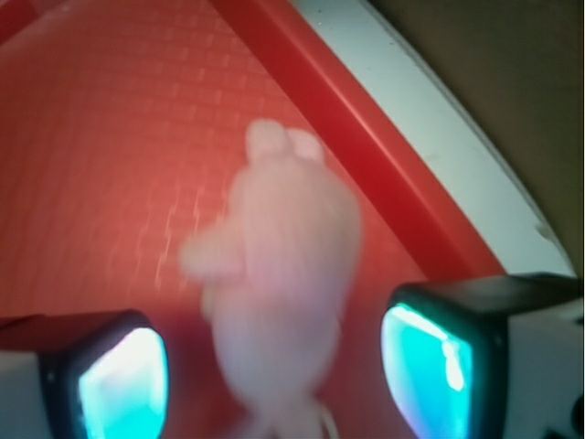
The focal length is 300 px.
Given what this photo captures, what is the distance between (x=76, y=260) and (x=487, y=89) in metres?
0.159

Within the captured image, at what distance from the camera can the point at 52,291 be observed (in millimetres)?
91

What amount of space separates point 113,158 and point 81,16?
62 millimetres

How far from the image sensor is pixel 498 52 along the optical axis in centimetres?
9.7

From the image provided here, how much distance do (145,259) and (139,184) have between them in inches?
0.99

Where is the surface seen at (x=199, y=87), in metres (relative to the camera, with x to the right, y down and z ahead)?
(-0.028, -0.050, 0.108)

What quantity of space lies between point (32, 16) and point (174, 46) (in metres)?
0.060

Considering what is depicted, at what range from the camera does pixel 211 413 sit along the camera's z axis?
0.286 ft

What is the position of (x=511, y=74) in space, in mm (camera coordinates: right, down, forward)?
(83, -53, 98)

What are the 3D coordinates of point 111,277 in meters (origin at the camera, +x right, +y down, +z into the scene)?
(-0.053, 0.017, 0.094)

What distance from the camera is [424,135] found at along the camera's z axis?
0.379ft

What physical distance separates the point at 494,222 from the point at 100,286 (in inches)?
5.68

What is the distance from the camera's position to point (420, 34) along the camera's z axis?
0.382 feet

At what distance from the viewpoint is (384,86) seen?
0.383ft

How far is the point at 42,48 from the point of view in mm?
103

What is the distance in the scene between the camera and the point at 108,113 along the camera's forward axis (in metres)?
0.102

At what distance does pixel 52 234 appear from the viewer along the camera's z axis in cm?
9.4

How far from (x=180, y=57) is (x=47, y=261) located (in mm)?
85
